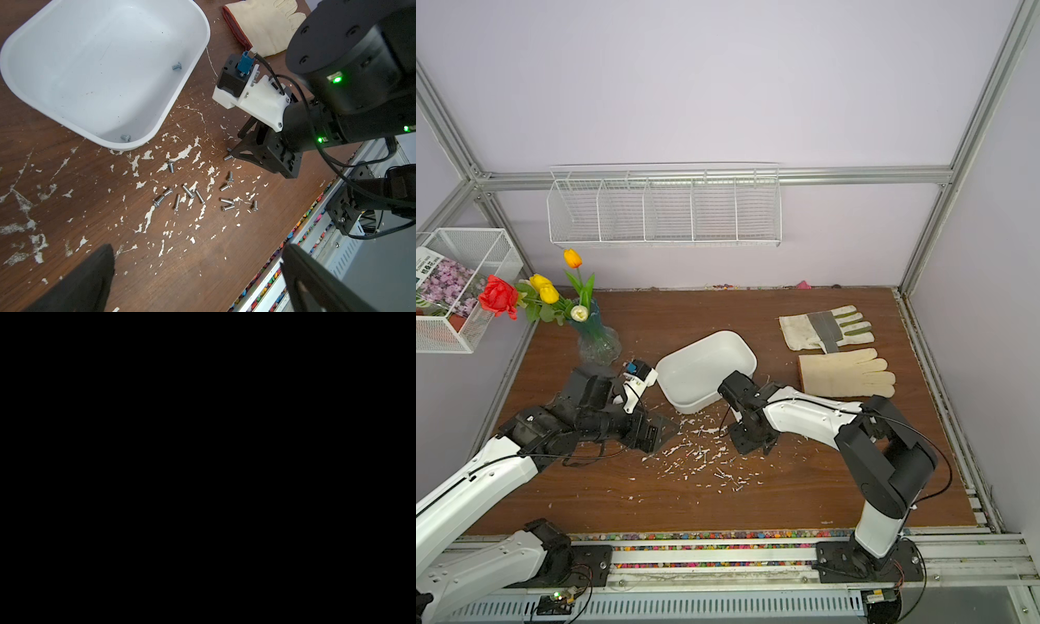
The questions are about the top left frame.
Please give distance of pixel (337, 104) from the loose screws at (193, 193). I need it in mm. 201 mm.
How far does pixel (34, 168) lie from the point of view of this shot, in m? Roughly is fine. 0.19 m.
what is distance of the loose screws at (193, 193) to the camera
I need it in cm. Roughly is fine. 27 cm.
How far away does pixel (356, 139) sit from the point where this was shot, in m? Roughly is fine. 0.16 m.
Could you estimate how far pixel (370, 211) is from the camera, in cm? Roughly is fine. 45 cm.
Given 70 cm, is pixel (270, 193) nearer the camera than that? Yes.
